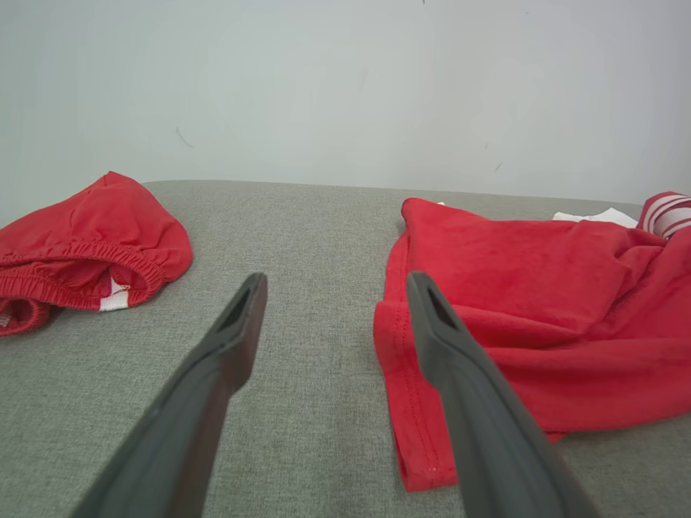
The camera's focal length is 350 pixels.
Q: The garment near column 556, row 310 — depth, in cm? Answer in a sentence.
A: The distance between the lens and the garment near column 556, row 310 is 22 cm.
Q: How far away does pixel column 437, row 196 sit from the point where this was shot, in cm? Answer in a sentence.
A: The camera is separated from pixel column 437, row 196 by 44 cm.
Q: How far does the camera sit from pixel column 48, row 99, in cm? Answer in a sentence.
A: From the viewpoint of this photo, pixel column 48, row 99 is 54 cm away.
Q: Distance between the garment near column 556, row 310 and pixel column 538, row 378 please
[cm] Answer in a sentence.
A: A string stretched from the garment near column 556, row 310 to pixel column 538, row 378 would measure 5 cm.
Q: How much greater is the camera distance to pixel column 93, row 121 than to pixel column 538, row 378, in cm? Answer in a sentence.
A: With pixel column 538, row 378 set to zero depth, pixel column 93, row 121 sits at 38 cm.
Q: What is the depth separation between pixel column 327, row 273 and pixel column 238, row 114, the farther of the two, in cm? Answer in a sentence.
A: From the viewpoint, pixel column 238, row 114 is farther than pixel column 327, row 273 by approximately 29 cm.
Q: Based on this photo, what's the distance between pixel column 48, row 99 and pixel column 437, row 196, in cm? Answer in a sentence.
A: In the real scene, pixel column 48, row 99 and pixel column 437, row 196 are separated by 64 cm, point to point.
